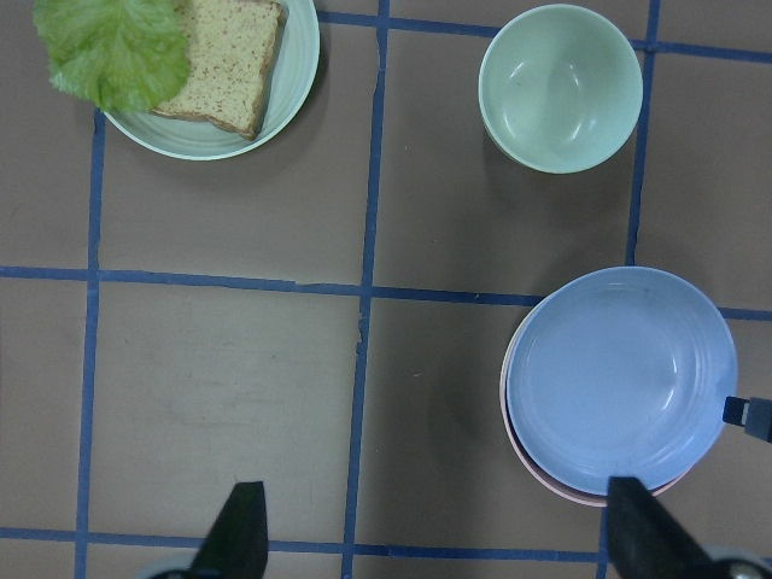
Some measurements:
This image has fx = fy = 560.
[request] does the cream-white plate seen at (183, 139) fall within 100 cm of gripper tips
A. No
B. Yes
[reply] B.
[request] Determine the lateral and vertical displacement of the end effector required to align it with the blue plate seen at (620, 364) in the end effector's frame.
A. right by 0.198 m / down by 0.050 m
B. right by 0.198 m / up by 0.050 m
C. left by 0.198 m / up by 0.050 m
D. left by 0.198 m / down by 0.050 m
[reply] A.
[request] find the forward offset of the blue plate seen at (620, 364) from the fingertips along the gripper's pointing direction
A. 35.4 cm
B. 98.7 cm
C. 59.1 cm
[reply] A.
